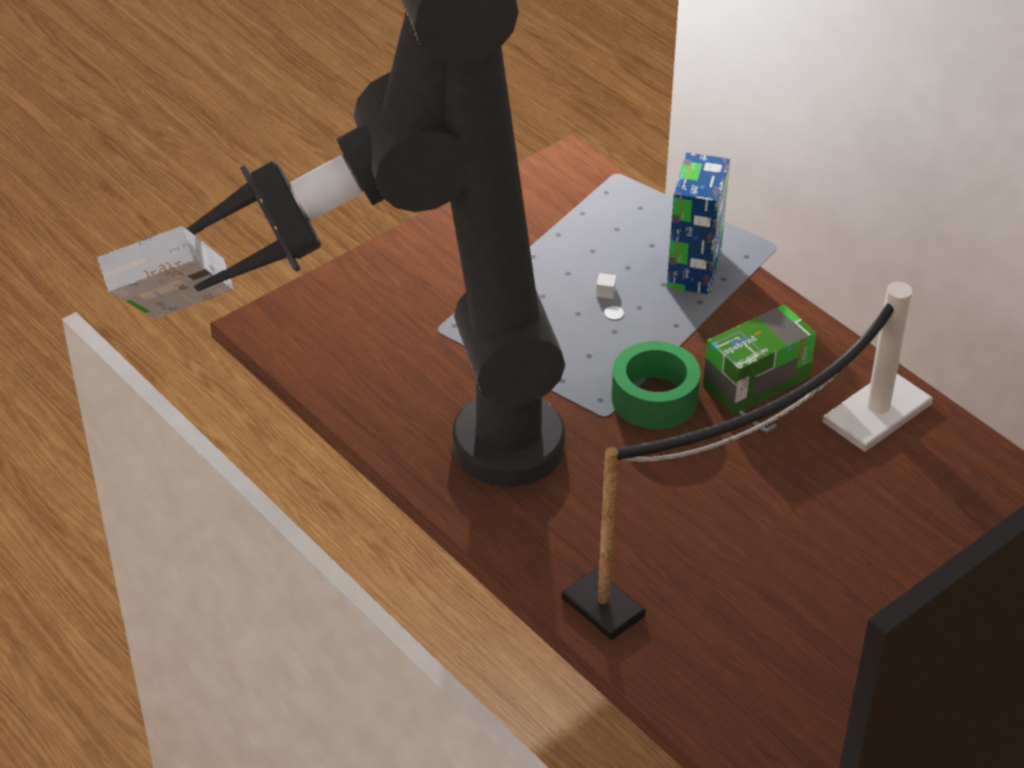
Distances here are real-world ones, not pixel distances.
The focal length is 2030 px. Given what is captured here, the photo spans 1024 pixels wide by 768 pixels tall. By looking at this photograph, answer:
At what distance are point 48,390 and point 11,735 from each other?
78.3 centimetres

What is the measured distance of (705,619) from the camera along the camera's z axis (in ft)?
7.493

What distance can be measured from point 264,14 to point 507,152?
265.5 centimetres

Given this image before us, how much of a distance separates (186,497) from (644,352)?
592 millimetres

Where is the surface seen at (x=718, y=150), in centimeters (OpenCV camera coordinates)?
(31.0, -35.0, 303.9)

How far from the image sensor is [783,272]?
3052 millimetres

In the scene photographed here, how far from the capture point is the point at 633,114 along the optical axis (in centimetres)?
437.4

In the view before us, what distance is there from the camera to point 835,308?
2.994 m

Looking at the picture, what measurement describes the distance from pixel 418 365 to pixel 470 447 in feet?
0.642

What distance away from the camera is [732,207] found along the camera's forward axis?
10.095ft

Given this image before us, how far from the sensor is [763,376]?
2.505 meters

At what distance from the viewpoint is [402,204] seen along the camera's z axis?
2129mm

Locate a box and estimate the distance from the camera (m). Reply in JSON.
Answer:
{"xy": [758, 359], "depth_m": 2.477}

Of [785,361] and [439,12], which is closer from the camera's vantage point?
[439,12]

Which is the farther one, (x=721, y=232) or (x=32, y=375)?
(x=32, y=375)

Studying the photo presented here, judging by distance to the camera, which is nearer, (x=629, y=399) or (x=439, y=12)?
(x=439, y=12)

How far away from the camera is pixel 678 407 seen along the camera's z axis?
2.481 meters

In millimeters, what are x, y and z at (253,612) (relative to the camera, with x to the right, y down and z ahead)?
(-309, 273, 2419)
